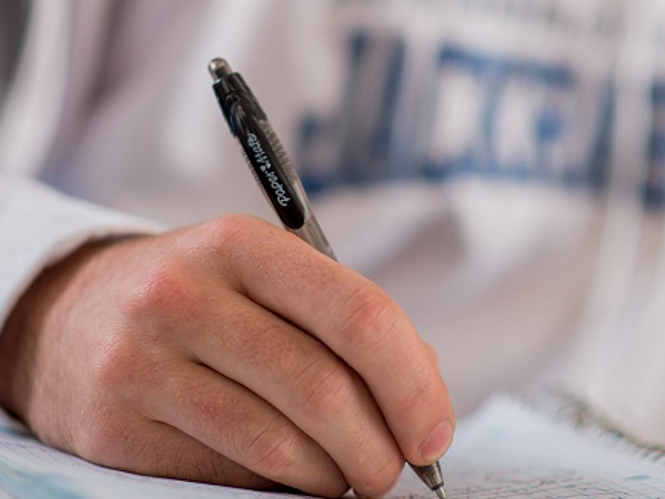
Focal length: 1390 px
the pen clip seen at <264, 158> actual length (inches): 1.7
the pen clip seen at <264, 158> depth (from camera) (inches): 15.4
